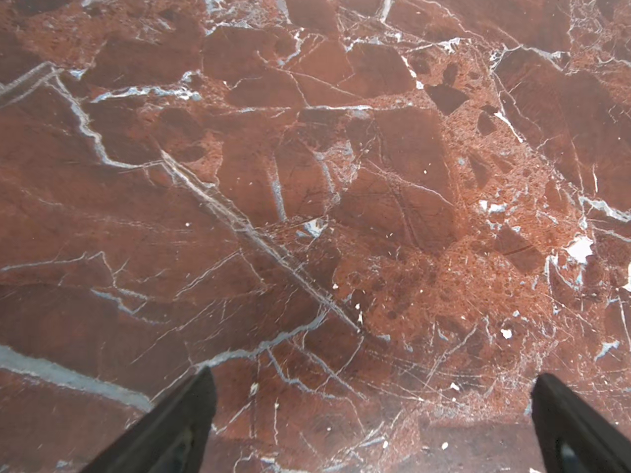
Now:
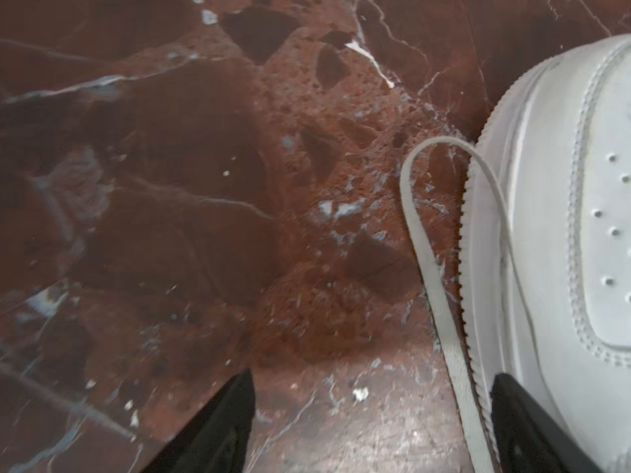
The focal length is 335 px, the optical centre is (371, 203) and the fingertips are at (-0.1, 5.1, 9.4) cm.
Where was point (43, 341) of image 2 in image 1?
[310, 251]
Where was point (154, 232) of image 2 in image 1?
[381, 198]
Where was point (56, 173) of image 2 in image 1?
[329, 152]
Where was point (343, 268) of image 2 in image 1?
[493, 245]
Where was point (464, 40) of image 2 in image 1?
[561, 124]
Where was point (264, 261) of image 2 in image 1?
[446, 229]
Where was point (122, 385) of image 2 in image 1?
[354, 291]
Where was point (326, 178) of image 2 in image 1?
[483, 186]
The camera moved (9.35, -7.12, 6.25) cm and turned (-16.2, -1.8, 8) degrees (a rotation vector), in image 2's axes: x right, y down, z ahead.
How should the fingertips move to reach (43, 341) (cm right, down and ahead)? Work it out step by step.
In image 1: (310, 251)
Lens distortion: small
With the camera's turn undone = (310, 251) rotated by (16.2, 1.8, -8) degrees = (322, 163)
Disparity in x = 322 - 43 = 279 px
Pixels from centre = 322 - 371 = -49 px
Depth = (focal length * move right - pixels from centre * move ahead) / disparity = (335 * 9.35 - (-49) * 6.25) / 279 = (3132.25 - (-306.25)) / 279 = 3438.5 / 279 = 12.3 cm
Right of the camera ~ -12.1 cm
Down from the camera ~ 4.8 cm
Offset = (right, down, depth) - fingertips = (-12.1, 4.8, 12.3) - (-0.1, 5.1, 9.4) = (-12.0, -0.3, 2.9) cm
Would the fingertips close on that exact spot? no
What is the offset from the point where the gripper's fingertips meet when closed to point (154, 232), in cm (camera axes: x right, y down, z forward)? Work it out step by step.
In image 1: (381, 198)
Lens distortion: small
With the camera's turn undone = (381, 198) rotated by (16.2, 1.8, -8) degrees = (385, 98)
Disparity in x = 385 - 154 = 231 px
Pixels from centre = 385 - 371 = 14 px
Depth = (focal length * move right - pixels from centre * move ahead) / disparity = (335 * 9.35 - 14 * 6.25) / 231 = (3132.25 - 87.5) / 231 = 3044.75 / 231 = 13.2 cm
Right of the camera = (x - centre x) * depth / focal length = (154 - 371) * 13.2 / 335 = -8.6 cm
Down from the camera = (y - centre y) * depth / focal length = (232 - 203) * 13.2 / 335 = 1.1 cm
Offset = (right, down, depth) - fingertips = (-8.6, 1.1, 13.2) - (-0.1, 5.1, 9.4) = (-8.5, -4.0, 3.8) cm
Would the fingertips close on that exact spot? no
